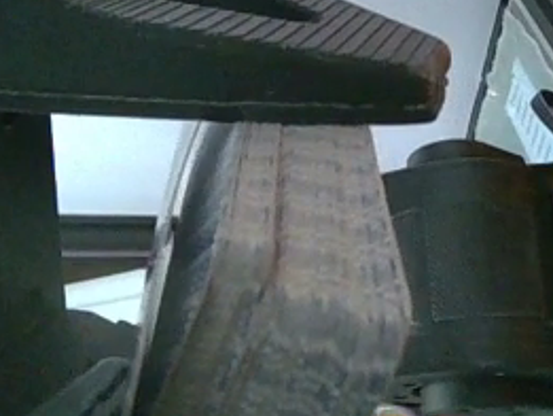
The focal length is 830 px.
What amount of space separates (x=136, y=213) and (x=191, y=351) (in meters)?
0.645

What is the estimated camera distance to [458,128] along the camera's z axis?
62.4 cm

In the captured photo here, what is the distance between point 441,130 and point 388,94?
549 mm

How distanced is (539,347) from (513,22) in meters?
0.329

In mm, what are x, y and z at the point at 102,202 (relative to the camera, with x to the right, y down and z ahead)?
(-139, -6, 686)

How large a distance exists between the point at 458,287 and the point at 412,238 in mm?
22

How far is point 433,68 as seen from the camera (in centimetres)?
8.9

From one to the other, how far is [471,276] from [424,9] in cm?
34.0

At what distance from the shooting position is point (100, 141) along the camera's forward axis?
2.109ft

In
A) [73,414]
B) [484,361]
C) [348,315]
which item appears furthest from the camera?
[484,361]

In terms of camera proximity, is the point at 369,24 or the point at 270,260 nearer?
the point at 270,260

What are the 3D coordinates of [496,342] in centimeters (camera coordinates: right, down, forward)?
(6.5, 3.9, 24.3)

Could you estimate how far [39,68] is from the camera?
8.2 centimetres

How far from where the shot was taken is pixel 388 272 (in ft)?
0.207

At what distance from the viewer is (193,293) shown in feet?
0.206

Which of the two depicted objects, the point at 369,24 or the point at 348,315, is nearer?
the point at 348,315

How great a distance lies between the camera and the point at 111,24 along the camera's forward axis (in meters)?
0.082

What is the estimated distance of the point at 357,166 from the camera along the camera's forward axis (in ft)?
0.265

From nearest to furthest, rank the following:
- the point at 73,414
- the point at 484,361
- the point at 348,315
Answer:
the point at 348,315 → the point at 73,414 → the point at 484,361

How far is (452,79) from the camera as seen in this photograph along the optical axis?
23.31 inches

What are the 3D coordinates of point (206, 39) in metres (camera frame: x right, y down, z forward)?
(-0.007, -0.017, 0.083)

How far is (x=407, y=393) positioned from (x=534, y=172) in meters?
0.084
